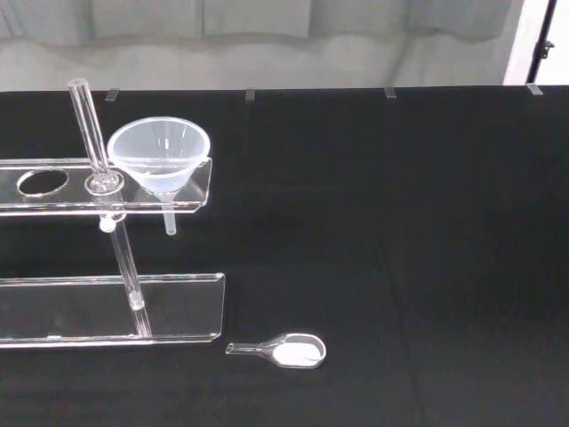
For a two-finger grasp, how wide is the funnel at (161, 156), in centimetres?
around 7.5 centimetres
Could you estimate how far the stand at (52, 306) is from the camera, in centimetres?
around 63.6 centimetres
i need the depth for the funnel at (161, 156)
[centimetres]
around 51.4 centimetres
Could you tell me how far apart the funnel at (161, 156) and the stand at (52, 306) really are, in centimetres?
around 25.4 centimetres
